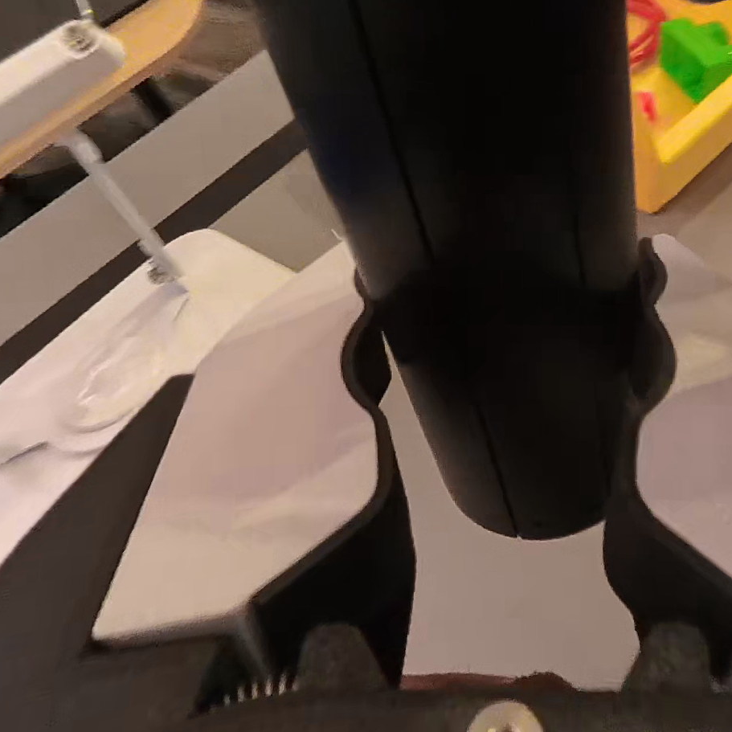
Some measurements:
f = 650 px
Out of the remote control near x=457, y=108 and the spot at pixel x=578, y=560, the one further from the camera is the spot at pixel x=578, y=560.
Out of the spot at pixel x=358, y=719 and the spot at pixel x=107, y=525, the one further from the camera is the spot at pixel x=107, y=525.
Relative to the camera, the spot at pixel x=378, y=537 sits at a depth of 2.9 inches.
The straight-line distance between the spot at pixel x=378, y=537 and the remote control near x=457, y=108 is 1.9 inches.
